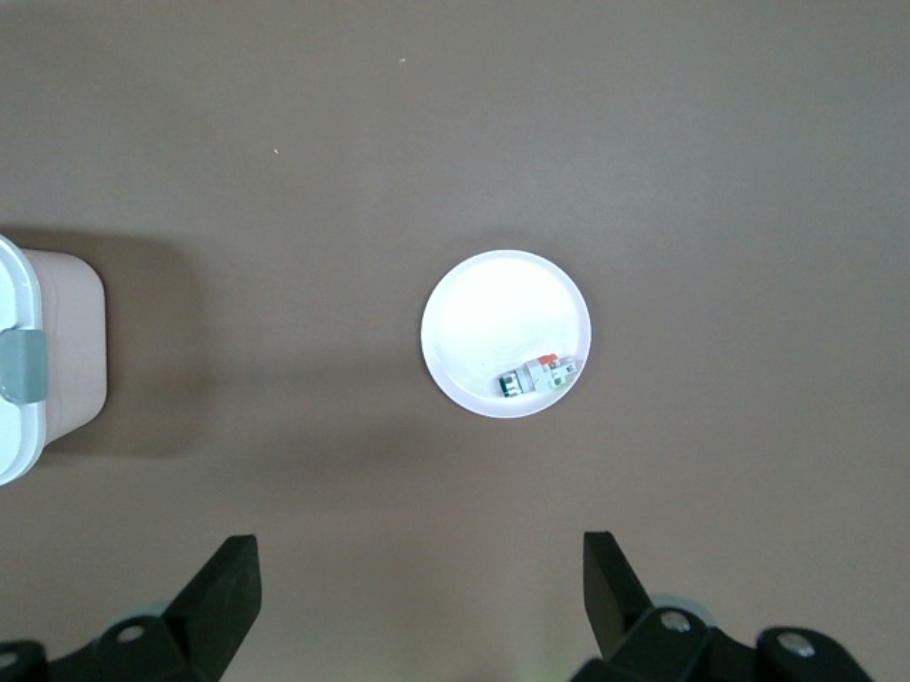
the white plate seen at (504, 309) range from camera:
0.611 meters.
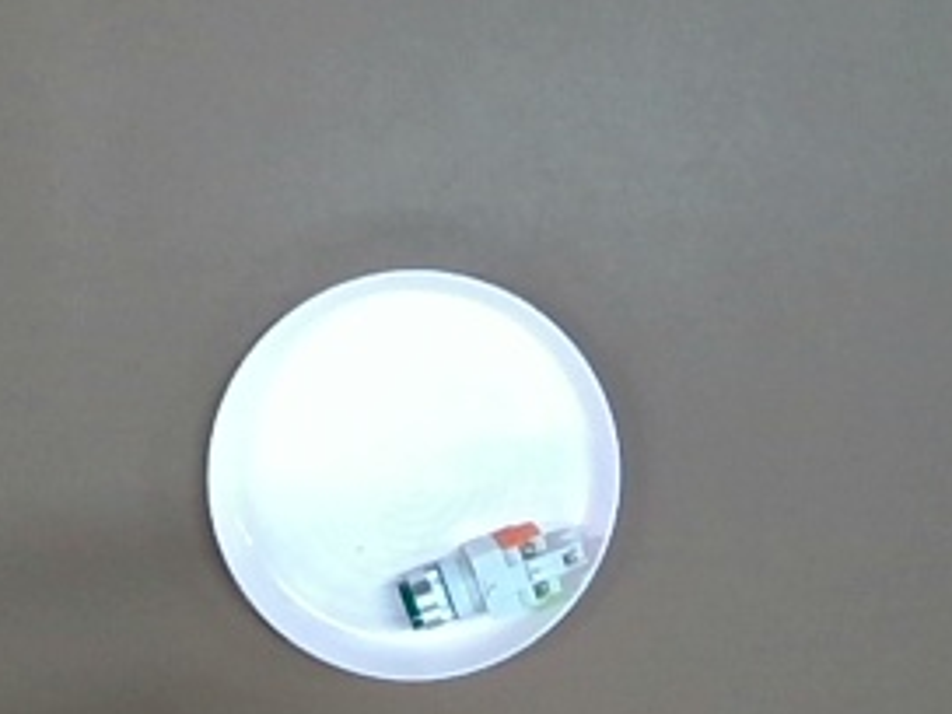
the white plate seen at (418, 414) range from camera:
0.619 meters.
